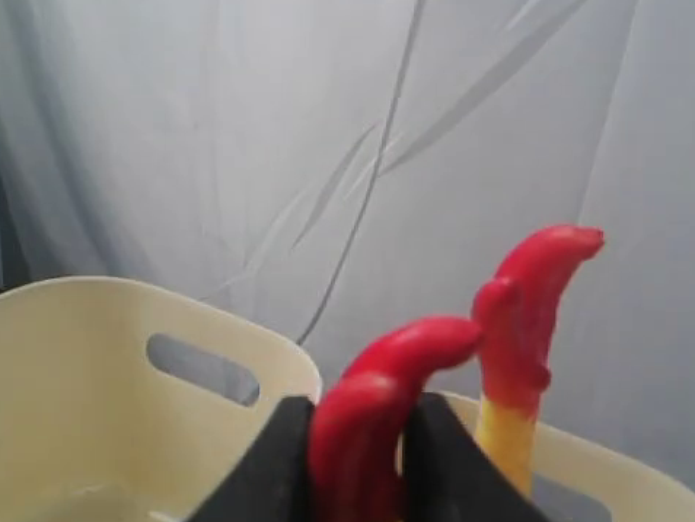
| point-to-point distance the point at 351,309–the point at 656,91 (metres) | 0.270 |
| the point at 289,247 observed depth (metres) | 0.575 |
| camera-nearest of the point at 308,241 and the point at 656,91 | point at 656,91 |
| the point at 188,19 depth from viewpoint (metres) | 0.548 |
